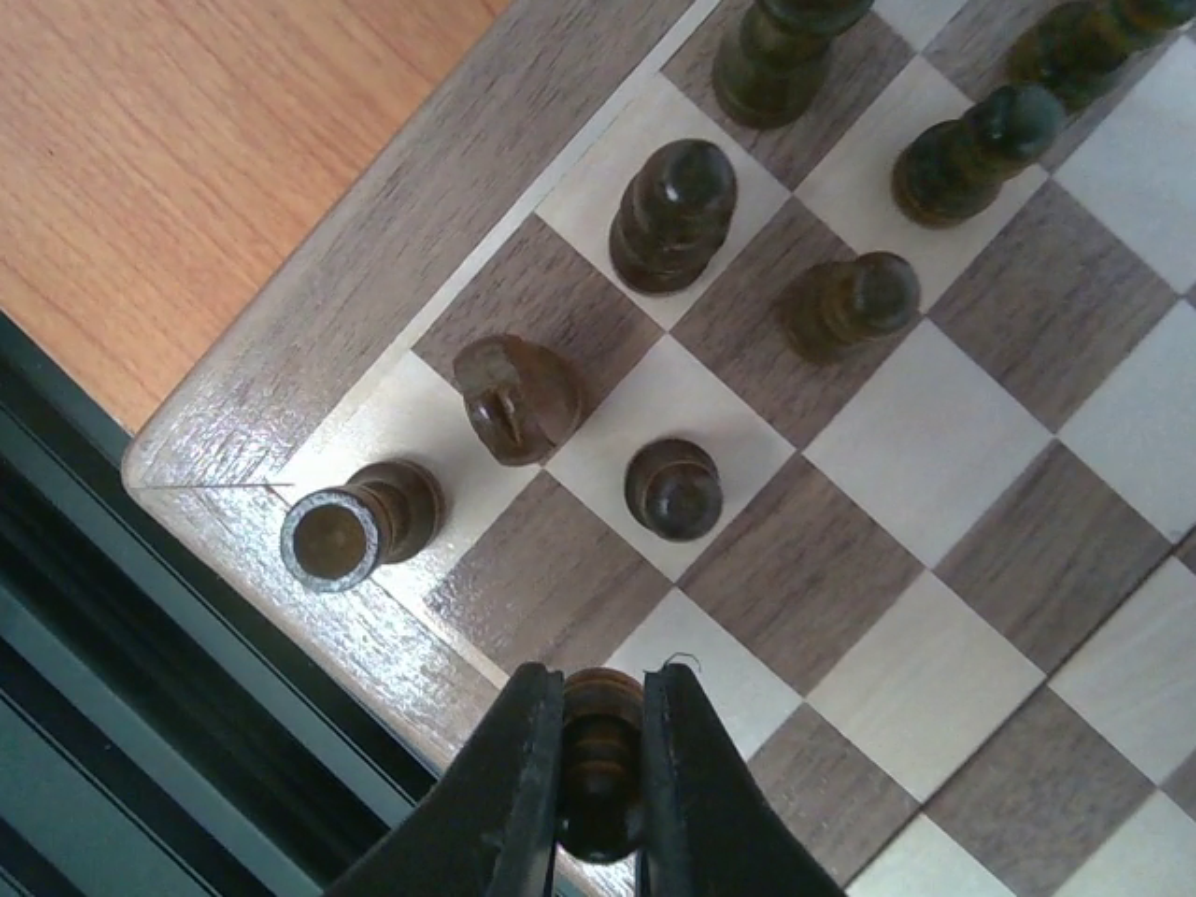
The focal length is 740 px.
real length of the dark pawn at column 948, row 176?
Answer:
Approx. 2.6 cm
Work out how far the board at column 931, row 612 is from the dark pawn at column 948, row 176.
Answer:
Approx. 7.0 cm
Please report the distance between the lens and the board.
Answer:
Approx. 12.4 cm
